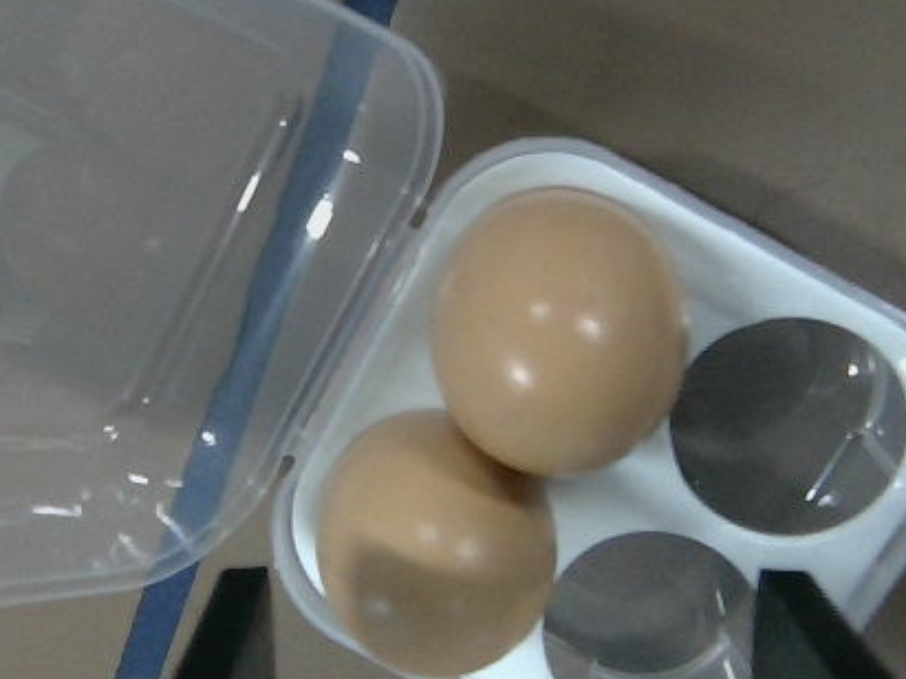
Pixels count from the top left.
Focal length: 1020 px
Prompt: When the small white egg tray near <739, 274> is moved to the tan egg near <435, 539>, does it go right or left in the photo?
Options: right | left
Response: left

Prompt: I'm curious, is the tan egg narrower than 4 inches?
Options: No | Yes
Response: Yes

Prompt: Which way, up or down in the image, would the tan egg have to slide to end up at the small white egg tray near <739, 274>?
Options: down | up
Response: up

